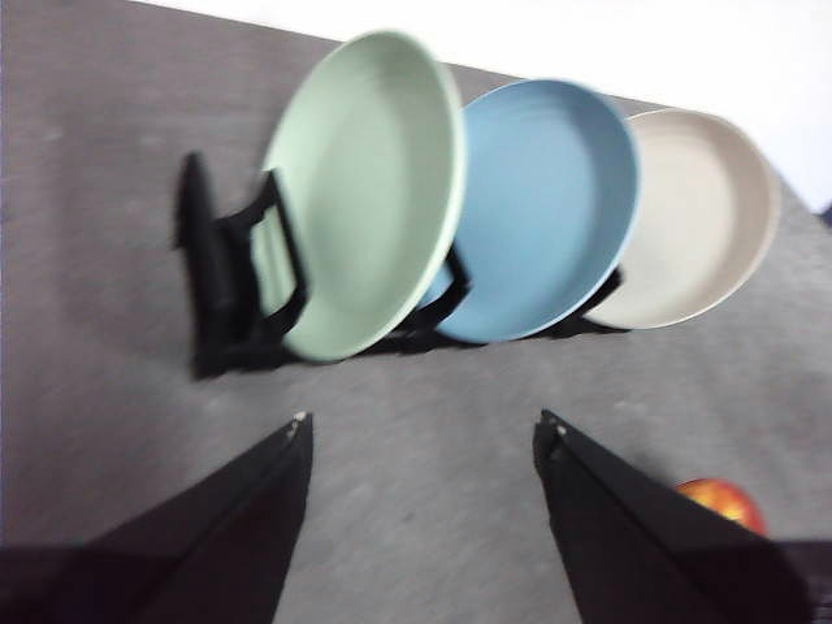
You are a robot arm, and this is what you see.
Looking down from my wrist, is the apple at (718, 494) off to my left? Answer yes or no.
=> no
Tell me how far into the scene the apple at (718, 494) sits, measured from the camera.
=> approx. 42.3 cm
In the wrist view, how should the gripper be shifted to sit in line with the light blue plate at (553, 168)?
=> right by 9.5 cm, up by 1.9 cm
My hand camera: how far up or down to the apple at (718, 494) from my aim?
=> down by 19.8 cm
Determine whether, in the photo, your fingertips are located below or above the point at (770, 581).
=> above
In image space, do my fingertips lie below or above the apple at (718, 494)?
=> above
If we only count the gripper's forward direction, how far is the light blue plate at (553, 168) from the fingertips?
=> approx. 33.5 cm
